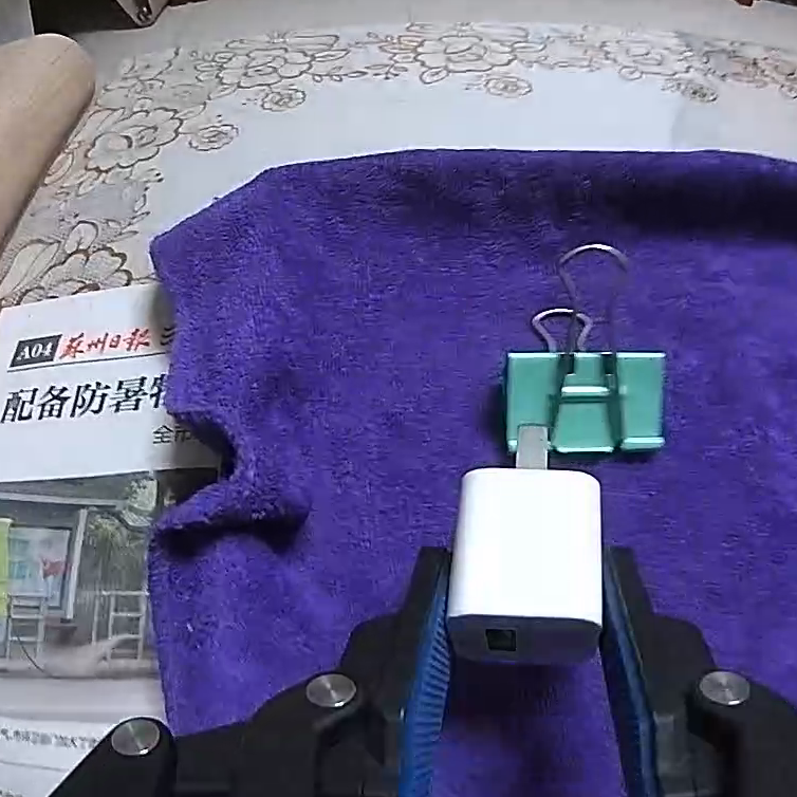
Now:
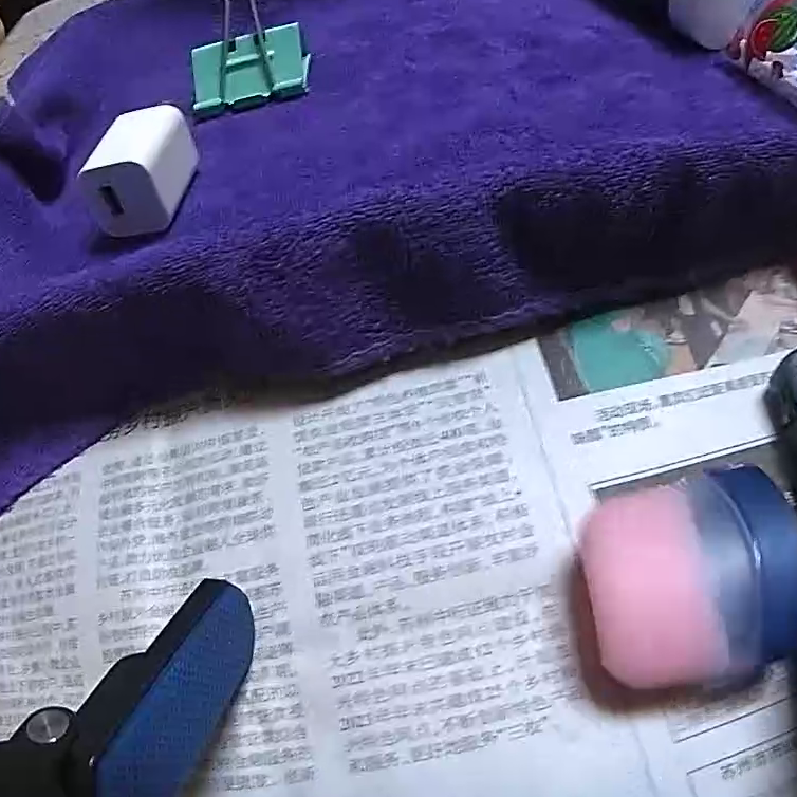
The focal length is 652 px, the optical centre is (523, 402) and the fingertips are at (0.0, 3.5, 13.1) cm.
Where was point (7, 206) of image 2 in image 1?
[265, 600]
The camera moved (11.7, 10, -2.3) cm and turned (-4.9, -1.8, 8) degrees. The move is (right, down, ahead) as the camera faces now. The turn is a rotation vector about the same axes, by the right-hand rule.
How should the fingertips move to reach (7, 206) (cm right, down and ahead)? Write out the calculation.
Match in image 1: (265, 600)
Lens distortion: too large to triangulate
Estimated depth: about 14.4 cm
Right of the camera: about -15.6 cm
Down from the camera: about -5.9 cm
From the fingertips = (right, down, depth) - fingertips = (-15.6, -5.9, 14.4) - (0.0, 3.5, 13.1) = (-15.6, -9.4, 1.3) cm
Between the fingers? no
